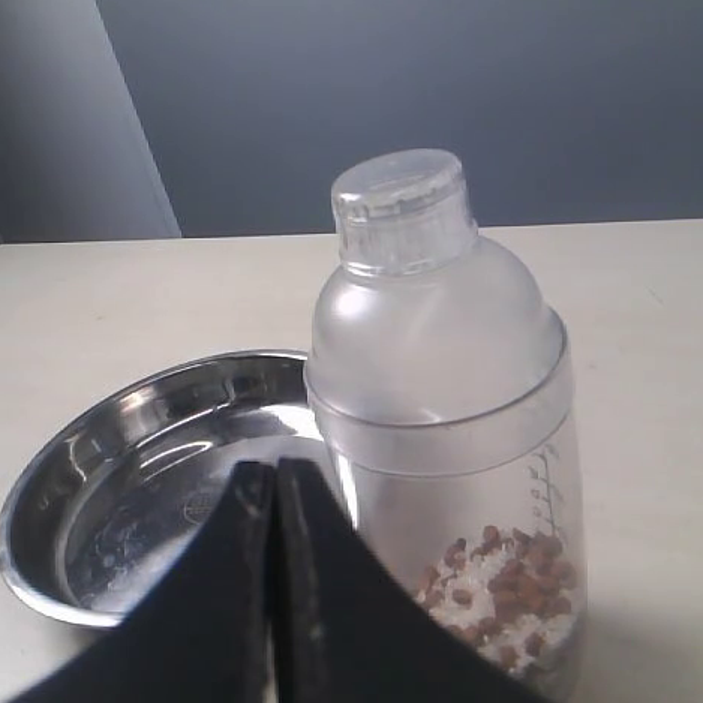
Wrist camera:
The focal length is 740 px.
Is the dish near (128, 496) on the left or right of the gripper as seen in the photo? Reply in plain English.

Going by the photo, left.

What's the approach distance from the fingertips to the dish near (128, 496)? Measure in millimeters. Reply in plain English.

Still 212 mm.

